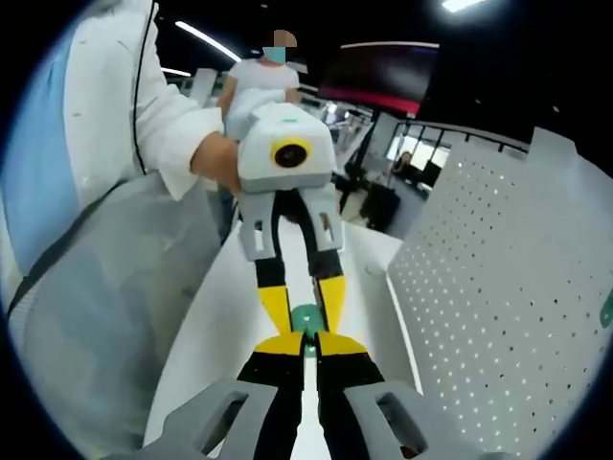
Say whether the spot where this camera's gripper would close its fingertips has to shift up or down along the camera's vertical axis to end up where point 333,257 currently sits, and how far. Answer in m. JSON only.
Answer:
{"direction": "up", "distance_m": 0.039}

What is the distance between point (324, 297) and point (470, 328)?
23.4 cm

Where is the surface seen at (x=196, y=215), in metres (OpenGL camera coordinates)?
(-0.202, 0.039, -0.319)

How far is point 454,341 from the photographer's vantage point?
0.704 feet

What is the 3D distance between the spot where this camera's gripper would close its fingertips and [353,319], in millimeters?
246

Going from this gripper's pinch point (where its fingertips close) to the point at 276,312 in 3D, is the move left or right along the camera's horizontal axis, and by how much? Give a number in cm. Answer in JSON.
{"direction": "left", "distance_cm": 3.6}

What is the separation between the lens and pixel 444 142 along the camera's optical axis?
145.28 inches

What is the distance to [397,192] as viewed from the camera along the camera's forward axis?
2.554m

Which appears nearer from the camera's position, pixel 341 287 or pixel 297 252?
pixel 341 287

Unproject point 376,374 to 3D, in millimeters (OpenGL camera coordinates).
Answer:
(25, -52, -61)

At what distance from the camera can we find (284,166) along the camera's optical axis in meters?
0.140

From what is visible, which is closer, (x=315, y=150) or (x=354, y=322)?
(x=315, y=150)

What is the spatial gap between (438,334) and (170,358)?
394 millimetres

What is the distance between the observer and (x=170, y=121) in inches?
7.04

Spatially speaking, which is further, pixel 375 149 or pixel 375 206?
pixel 375 149

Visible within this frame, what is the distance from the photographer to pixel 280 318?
14.0 cm

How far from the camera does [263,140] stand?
121mm

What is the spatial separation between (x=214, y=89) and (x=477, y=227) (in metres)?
5.340

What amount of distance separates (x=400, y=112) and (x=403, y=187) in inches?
83.49

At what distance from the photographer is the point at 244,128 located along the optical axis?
13.3 centimetres

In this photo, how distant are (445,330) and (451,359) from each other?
5.2 cm

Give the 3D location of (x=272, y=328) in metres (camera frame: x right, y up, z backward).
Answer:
(-0.057, -0.138, -0.280)

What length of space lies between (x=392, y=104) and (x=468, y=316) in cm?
67.7

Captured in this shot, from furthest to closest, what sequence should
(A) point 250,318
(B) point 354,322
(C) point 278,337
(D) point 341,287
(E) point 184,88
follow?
(E) point 184,88 > (B) point 354,322 > (A) point 250,318 > (D) point 341,287 > (C) point 278,337

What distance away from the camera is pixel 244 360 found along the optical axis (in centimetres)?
22.3

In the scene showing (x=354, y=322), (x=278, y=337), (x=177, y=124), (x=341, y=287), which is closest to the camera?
(x=278, y=337)

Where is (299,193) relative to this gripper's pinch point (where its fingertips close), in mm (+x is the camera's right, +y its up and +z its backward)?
(-21, 93, -44)
